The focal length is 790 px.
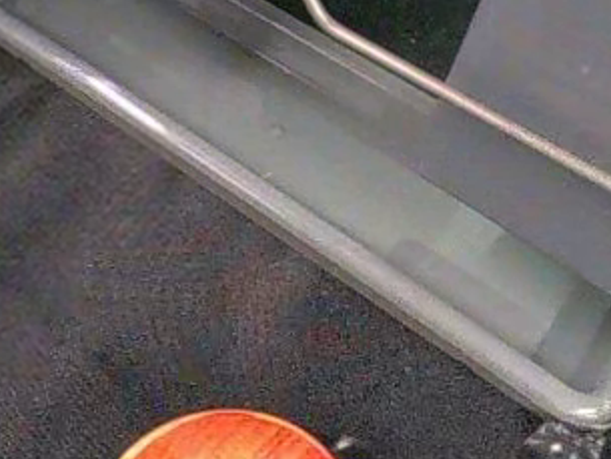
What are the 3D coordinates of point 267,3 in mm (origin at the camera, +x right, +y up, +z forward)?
(-13, 76, 266)

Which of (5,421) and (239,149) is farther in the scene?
(239,149)

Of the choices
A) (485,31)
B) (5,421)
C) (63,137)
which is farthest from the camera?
(63,137)

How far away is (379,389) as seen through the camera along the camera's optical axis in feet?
0.70

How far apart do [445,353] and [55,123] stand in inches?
5.27

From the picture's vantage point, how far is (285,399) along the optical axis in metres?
0.21

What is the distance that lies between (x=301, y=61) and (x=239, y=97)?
0.03m

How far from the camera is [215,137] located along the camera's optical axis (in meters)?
0.24

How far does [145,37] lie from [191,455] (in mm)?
141

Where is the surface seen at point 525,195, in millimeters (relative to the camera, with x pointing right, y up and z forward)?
(48, 8, 186)

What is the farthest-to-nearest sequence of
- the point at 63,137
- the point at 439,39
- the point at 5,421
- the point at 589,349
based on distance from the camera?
the point at 439,39 > the point at 63,137 > the point at 589,349 > the point at 5,421

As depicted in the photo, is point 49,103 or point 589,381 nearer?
point 589,381

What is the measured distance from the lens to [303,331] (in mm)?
218

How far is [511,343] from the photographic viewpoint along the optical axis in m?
0.22

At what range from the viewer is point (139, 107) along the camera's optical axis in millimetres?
229

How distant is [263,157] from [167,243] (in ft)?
0.13

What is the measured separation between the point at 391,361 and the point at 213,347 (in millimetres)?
48

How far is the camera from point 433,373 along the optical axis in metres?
0.22

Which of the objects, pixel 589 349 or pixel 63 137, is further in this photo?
pixel 63 137

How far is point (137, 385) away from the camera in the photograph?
0.20 metres

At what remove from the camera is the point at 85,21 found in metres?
0.25

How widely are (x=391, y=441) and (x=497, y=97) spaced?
9.1cm

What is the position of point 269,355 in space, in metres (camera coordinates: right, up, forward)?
(-0.010, -0.034, 0.213)
